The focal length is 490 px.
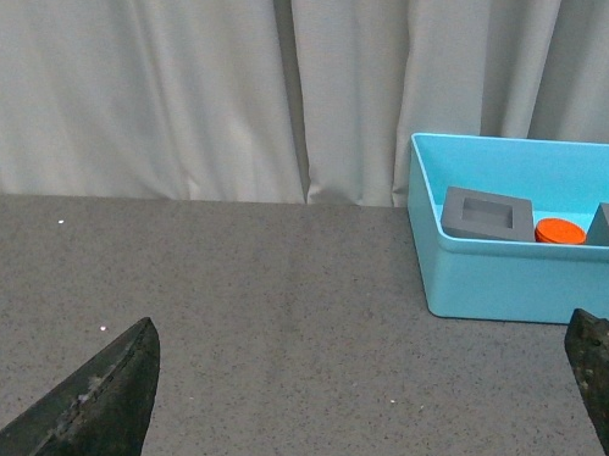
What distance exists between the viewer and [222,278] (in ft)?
1.753

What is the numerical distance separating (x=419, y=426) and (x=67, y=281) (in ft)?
1.271

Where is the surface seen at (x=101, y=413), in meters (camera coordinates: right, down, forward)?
(-0.032, 0.029, 0.076)

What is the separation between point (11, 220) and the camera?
62.1 centimetres

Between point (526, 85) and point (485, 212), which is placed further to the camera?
point (526, 85)

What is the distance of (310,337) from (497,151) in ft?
1.159

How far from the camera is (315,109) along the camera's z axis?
0.585m

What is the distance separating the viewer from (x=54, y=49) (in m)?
0.570

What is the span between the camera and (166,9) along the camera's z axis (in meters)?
0.543

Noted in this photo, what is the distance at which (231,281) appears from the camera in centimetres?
53.1

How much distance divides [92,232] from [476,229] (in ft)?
1.476

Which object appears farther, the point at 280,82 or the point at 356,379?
the point at 280,82

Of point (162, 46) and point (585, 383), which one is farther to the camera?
point (162, 46)

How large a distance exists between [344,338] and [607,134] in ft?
1.527

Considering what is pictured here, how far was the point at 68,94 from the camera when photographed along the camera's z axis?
59.9cm

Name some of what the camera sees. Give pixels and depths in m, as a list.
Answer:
- square-recess cube (488,212): 0.508 m

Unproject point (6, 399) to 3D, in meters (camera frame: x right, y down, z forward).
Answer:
(-0.244, 0.140, 0.394)

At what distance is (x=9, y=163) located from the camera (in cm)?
65.4
